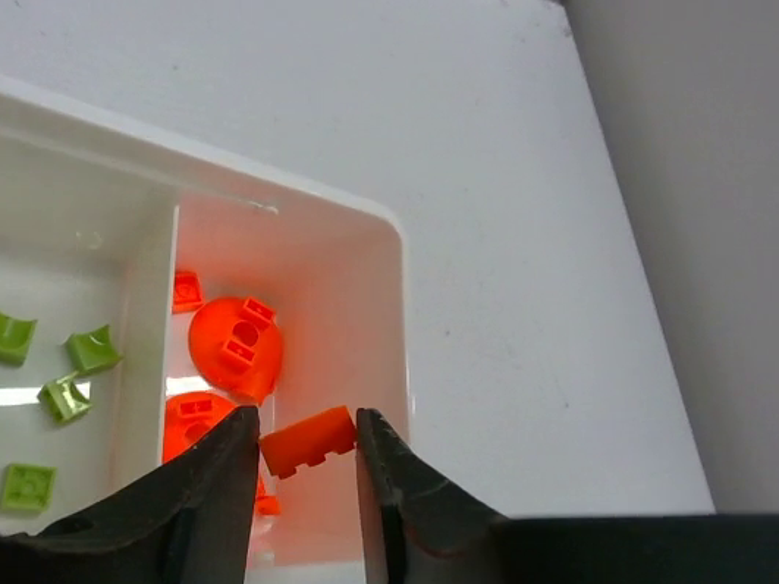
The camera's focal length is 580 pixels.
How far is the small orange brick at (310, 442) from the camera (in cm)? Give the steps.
Real size ≈ 1.2 cm
Edge pixels: (301, 421), (319, 464)
Size in pixels = √((319 - 301)² + (464 - 421)²) = 47 px
Depth = focal length · real size / size in pixels = 580 · 1.2 / 47 = 14.8 cm
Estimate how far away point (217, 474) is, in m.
0.102
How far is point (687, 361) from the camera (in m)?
0.555
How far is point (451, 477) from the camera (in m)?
0.347
